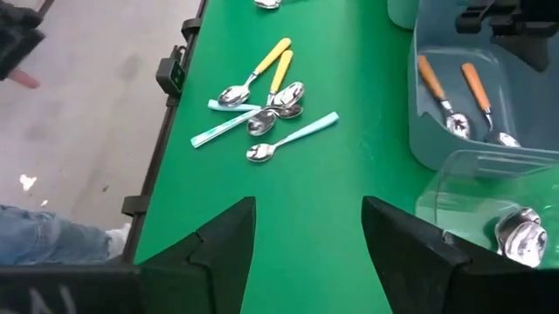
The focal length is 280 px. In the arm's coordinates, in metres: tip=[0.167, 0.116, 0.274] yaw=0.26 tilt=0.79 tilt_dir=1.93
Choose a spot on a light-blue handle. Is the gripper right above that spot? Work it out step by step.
Light-blue handle: pixel (325, 121)
Going straight down, the gripper lands at: (310, 263)
Error right in the picture ≈ 0.031 m
Error up in the picture ≈ 0.210 m
Picture right, in the arm's axes = (cos(yaw), sin(yaw)) = (cos(0.26), sin(0.26)) = (0.966, 0.257)
Picture up, in the arm's axes = (-sin(yaw), cos(yaw)) = (-0.257, 0.966)
Move = error right × picture right + error up × picture up = 0.031 × (0.966, 0.257) + 0.210 × (-0.257, 0.966) = (-0.024, 0.211) m
Goal = tip + move = (0.167, 0.116) + (-0.024, 0.211) = (0.143, 0.327) m
Distance to move = √((-0.024)² + 0.211²) = 0.212 m
Lined up (within 0.02 m)? 0.212 ≥ 0.02, so no
